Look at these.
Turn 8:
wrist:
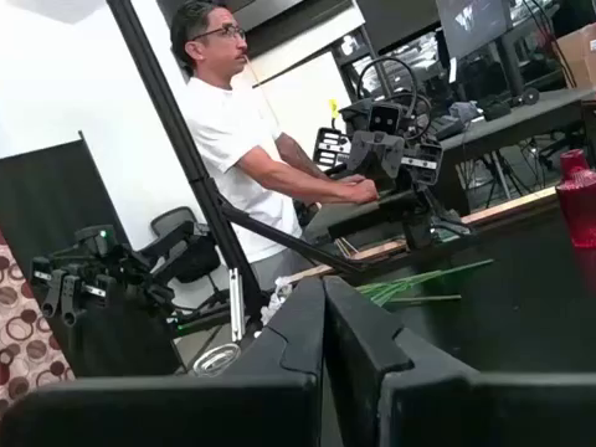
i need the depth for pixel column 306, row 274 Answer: 90.6 cm
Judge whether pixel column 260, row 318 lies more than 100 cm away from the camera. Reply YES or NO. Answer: NO
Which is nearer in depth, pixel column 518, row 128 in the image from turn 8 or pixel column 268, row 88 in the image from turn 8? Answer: pixel column 518, row 128 in the image from turn 8
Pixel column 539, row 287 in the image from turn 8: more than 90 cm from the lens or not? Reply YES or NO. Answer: NO
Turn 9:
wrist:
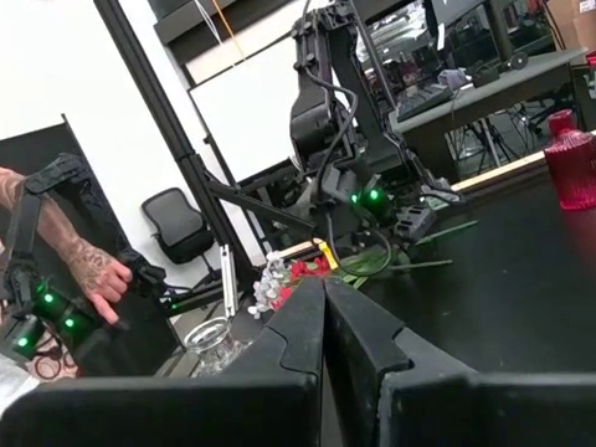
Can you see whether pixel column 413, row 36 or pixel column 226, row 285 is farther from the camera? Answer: pixel column 413, row 36
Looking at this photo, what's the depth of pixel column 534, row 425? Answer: 3.6 cm
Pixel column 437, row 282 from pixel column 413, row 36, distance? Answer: 330.9 cm
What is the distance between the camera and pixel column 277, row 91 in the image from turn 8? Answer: 347.7 cm
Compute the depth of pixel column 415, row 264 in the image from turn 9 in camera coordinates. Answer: 59.3 cm
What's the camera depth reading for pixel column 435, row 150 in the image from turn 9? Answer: 106.5 cm
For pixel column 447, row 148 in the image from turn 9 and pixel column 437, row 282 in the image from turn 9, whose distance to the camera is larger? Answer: pixel column 447, row 148 in the image from turn 9
